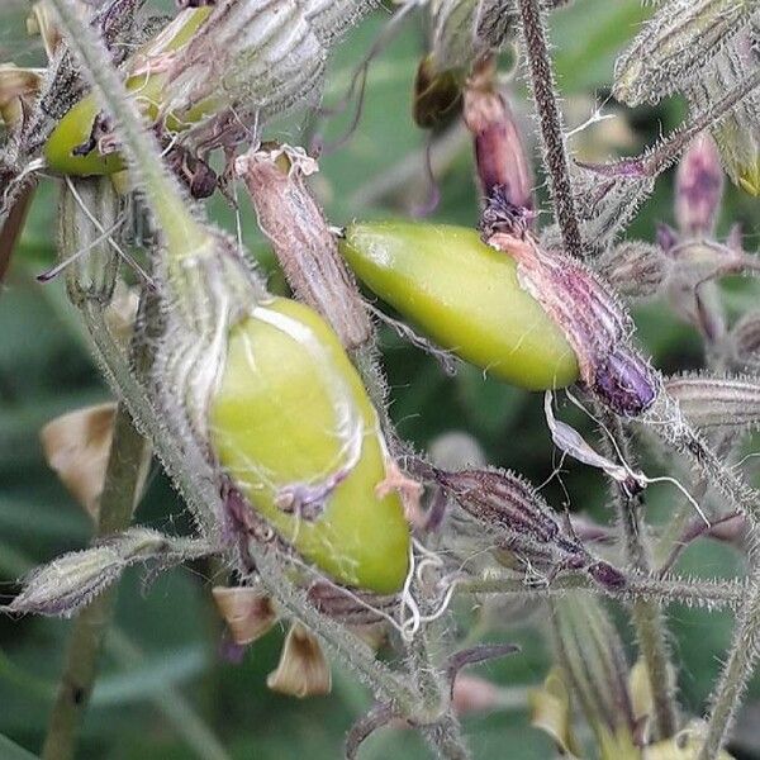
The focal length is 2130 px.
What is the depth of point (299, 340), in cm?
8.5
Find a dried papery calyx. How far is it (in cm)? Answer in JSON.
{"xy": [576, 310], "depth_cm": 9.4}
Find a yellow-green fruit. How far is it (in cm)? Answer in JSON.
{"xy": [308, 446], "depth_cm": 8.4}
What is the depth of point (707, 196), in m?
0.121
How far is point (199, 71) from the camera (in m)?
0.095
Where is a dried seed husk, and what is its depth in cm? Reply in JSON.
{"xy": [89, 238], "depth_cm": 10.0}
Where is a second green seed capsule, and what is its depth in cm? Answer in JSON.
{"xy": [462, 298], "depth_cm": 9.4}
